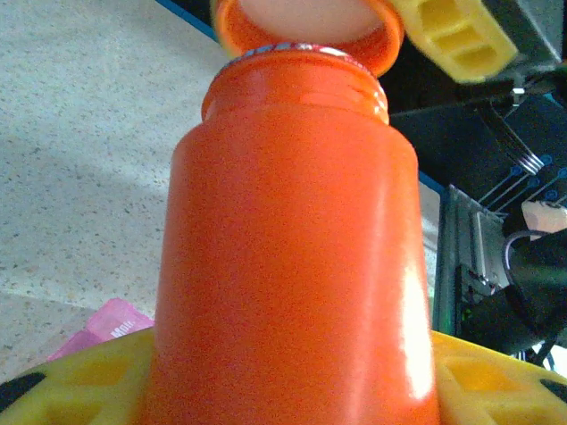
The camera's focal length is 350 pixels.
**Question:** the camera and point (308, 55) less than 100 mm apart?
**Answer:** yes

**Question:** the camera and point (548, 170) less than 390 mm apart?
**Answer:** no

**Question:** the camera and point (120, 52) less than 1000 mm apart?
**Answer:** yes

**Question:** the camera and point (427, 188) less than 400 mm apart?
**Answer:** no

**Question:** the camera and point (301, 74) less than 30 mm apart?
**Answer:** no

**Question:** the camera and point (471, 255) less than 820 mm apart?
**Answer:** yes

